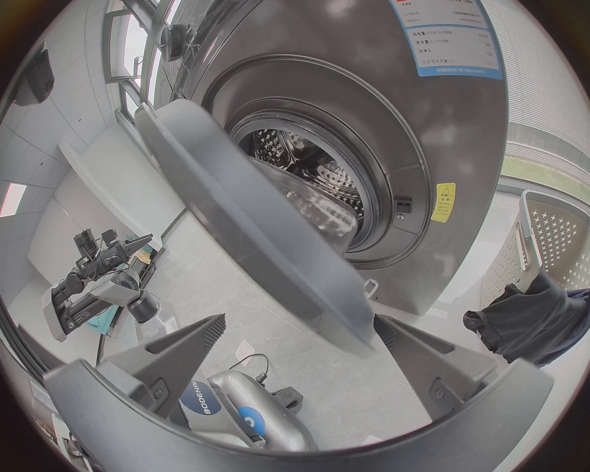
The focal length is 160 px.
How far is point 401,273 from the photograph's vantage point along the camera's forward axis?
0.919 feet

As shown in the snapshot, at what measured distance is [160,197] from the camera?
2.712m

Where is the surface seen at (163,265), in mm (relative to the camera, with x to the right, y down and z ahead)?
(-1926, 435, 1918)

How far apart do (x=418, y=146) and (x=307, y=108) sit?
0.113 metres

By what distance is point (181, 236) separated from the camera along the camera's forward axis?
222.4 cm

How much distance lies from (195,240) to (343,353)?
1940mm

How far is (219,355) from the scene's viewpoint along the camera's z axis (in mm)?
652

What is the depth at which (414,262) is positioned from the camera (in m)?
0.230

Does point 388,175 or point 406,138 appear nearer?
point 406,138

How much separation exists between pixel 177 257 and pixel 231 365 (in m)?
1.737

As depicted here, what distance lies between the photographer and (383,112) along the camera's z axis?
0.102 m

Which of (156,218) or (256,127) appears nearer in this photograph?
(256,127)

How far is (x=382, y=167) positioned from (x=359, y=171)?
0.027 metres

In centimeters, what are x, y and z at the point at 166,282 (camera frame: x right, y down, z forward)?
(-149.9, 54.2, 150.8)

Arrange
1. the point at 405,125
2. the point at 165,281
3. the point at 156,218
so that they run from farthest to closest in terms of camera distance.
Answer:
1. the point at 156,218
2. the point at 165,281
3. the point at 405,125

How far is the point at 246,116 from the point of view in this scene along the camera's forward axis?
7.23 inches

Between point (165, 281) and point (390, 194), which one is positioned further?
point (165, 281)

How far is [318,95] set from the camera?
0.120 meters

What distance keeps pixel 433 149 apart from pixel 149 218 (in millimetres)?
3823

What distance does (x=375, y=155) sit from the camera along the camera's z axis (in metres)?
0.144

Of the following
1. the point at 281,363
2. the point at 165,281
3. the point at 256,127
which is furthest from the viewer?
the point at 165,281

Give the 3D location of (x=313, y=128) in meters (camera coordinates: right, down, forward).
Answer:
(0.020, -0.119, 0.156)

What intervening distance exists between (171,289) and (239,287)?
1057mm
